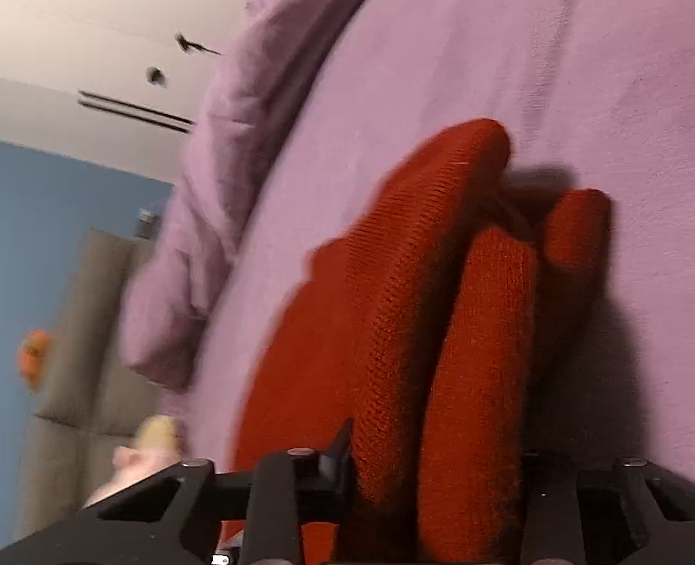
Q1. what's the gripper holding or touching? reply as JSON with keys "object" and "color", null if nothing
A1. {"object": "knitted fabric item", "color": "red"}

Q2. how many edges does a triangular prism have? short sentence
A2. A triangular prism has nine edges.

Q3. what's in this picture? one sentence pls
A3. A tilted wrist-camera view of a black gripper at a red knitted item on pinkish-purple bedding, with a blue wall and grey padded panels in the background.

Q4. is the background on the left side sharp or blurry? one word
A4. Blurry

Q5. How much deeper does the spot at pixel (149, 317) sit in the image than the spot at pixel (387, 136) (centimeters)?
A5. 80.0 cm

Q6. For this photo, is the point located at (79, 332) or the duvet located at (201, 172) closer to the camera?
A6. the duvet

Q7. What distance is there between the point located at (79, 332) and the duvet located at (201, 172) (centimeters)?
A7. 110.3 cm

